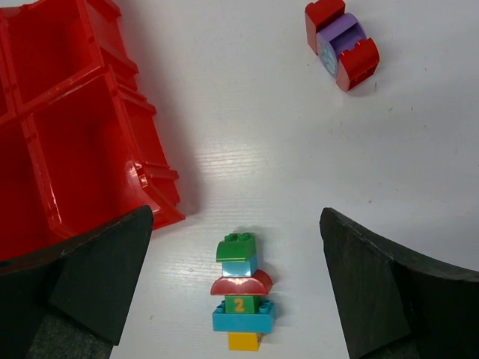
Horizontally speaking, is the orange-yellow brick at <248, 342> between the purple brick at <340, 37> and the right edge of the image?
no
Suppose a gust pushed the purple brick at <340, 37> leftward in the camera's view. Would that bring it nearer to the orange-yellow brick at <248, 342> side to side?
yes
